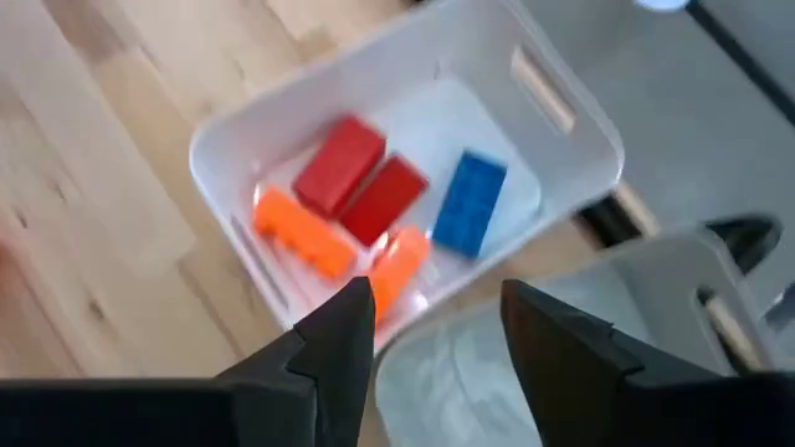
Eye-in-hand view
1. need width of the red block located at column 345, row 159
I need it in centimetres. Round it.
approximately 3cm
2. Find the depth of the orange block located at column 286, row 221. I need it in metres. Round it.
approximately 0.24m
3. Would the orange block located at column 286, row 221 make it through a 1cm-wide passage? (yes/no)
no
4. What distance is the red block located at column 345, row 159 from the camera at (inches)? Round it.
approximately 10in
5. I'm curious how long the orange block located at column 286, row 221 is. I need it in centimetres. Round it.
approximately 6cm
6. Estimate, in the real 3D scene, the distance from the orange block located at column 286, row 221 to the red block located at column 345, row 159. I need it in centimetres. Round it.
approximately 5cm
